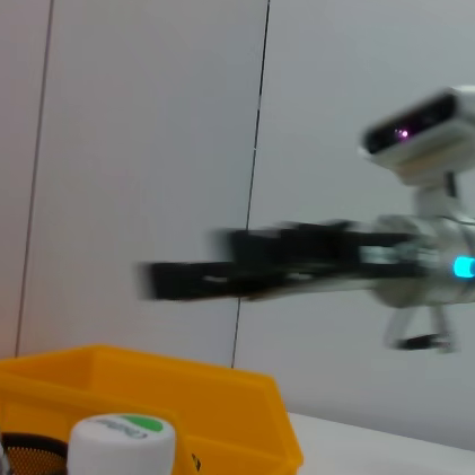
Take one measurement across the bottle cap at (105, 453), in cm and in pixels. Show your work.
Real size ≈ 3.1 cm
Edge pixels: (68, 453), (174, 453)
Size in pixels = 174 - 68 = 106 px
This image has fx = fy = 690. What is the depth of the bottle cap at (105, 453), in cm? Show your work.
Depth = focal length × real size / size in pixels = 690 × 3.1 / 106 = 20.2 cm
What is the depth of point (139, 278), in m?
0.731
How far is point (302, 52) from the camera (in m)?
0.940
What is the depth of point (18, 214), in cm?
56.3
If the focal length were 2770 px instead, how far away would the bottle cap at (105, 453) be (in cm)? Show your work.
Depth = focal length × real size / size in pixels = 2770 × 3.1 / 106 = 81.0 cm
